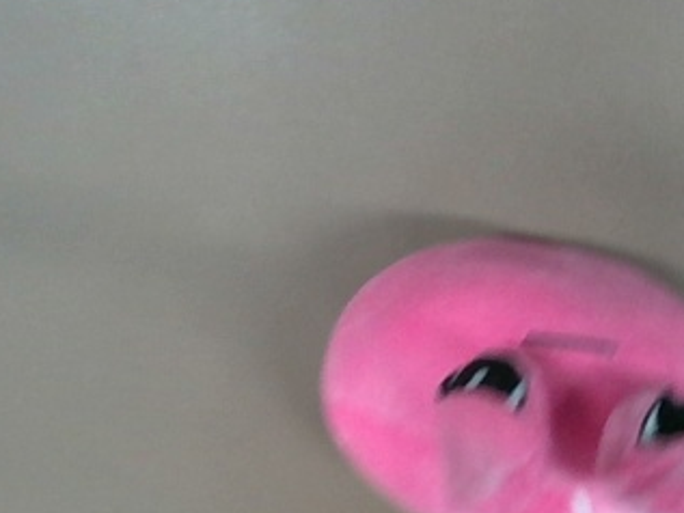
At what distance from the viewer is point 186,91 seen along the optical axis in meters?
0.434

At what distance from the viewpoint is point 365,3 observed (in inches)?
16.16

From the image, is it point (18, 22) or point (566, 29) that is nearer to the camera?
point (566, 29)

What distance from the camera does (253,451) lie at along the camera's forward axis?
475mm

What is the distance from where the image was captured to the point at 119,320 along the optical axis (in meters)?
0.469

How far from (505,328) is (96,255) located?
245 mm

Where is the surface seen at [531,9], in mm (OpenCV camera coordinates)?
(90, -115, 398)

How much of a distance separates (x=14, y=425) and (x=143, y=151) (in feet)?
0.585

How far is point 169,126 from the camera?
0.440m

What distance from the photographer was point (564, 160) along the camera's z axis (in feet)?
1.347

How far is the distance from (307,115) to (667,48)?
0.176 metres

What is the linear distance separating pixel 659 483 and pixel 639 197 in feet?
0.628

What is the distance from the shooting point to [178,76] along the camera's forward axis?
433 millimetres

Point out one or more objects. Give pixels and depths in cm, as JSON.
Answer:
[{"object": "toy", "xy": [531, 408], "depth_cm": 26.8}]

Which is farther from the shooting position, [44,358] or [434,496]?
[44,358]

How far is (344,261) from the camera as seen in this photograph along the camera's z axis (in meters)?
0.441

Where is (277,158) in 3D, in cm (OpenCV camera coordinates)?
(-3.1, -4.8, 43.4)
